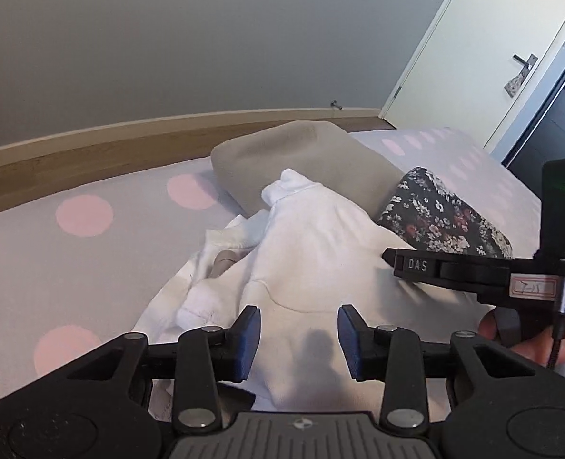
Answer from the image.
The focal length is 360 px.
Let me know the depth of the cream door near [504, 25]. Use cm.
175.3 cm

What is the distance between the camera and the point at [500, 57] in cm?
186.1 cm

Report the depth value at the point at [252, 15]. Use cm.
126.5 cm

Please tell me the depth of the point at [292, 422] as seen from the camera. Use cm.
6.0 cm

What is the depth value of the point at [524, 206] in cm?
108.1 cm

